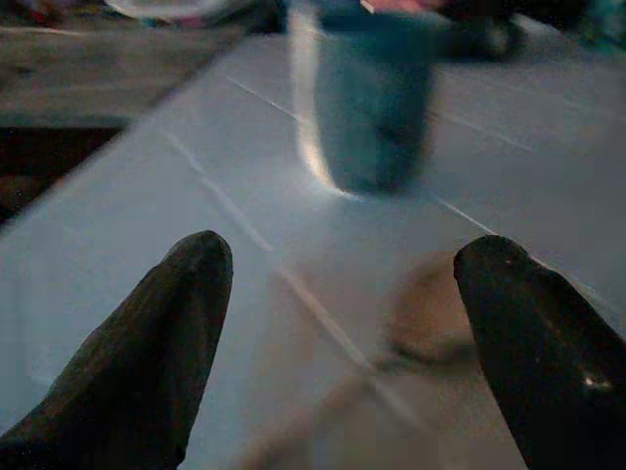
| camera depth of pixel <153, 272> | 8 centimetres |
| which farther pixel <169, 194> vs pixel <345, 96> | pixel <169, 194> |
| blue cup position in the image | <367, 99> |
